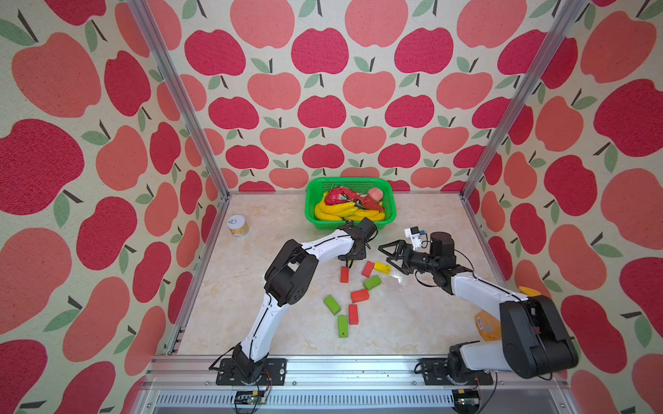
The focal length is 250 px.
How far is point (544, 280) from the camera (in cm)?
80.7
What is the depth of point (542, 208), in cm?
81.5
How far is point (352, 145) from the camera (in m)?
1.09
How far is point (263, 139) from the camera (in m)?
1.05
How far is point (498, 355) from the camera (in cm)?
52.1
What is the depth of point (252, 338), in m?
0.63
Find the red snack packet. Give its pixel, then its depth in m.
(336, 195), 1.104 m
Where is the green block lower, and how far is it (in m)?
(343, 326), 0.826 m
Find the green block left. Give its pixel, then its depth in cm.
(330, 302), 87.9 cm
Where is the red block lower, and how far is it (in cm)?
(353, 309), 86.3 cm
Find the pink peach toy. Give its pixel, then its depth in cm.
(376, 193), 113.8 cm
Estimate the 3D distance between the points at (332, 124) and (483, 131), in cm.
61.0
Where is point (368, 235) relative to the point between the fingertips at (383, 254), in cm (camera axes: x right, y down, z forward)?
-5.5, -6.6, -3.0
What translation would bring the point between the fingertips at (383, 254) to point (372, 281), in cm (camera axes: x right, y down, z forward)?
-2.5, 10.8, 6.4
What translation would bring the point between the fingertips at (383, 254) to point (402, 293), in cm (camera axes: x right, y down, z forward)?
8.1, 14.9, 5.5
